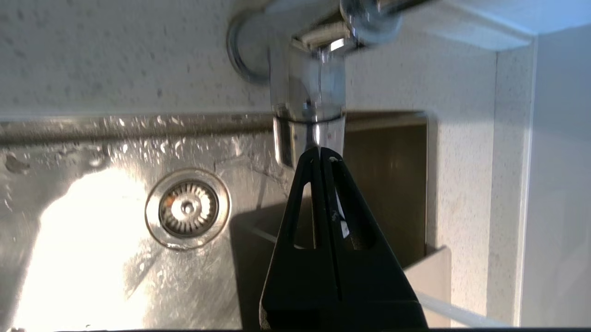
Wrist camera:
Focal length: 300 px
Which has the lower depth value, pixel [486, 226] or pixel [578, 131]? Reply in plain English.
Comparing pixel [486, 226] with pixel [578, 131], the nearer to the camera is pixel [578, 131].
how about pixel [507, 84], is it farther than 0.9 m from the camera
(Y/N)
N
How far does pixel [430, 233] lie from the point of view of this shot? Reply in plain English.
Pixel [430, 233] is at a depth of 0.412 m.
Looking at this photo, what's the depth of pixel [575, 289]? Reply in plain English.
Pixel [575, 289] appears at a camera distance of 0.394 m.
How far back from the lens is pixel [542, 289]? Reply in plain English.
By my estimate, pixel [542, 289] is 0.423 m from the camera.
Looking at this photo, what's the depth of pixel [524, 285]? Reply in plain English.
The distance between the camera and pixel [524, 285] comes out to 0.441 m.
